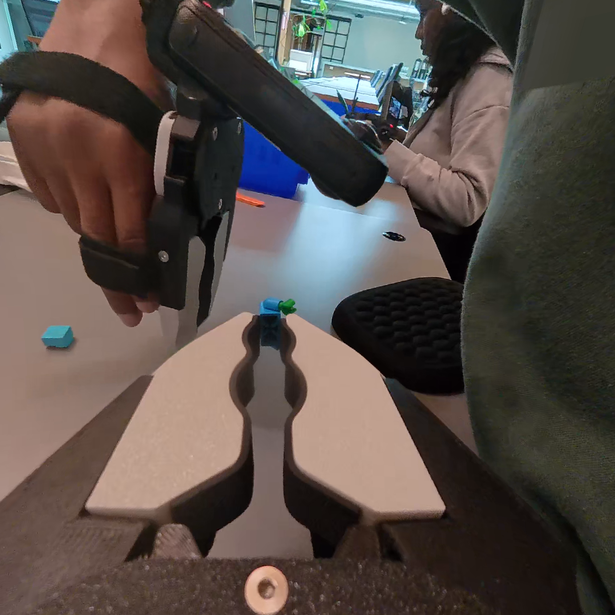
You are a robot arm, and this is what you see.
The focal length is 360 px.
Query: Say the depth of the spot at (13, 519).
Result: From the viewpoint of this photo, the spot at (13, 519) is 5.2 centimeters away.
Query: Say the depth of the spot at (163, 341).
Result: From the viewpoint of this photo, the spot at (163, 341) is 26.4 centimeters away.
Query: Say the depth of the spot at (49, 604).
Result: From the viewpoint of this photo, the spot at (49, 604) is 4.0 centimeters away.
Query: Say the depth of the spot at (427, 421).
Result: From the viewpoint of this photo, the spot at (427, 421) is 8.3 centimeters away.
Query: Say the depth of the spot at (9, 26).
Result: From the viewpoint of this photo, the spot at (9, 26) is 474.7 centimeters away.
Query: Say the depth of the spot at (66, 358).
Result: From the viewpoint of this photo, the spot at (66, 358) is 22.8 centimeters away.
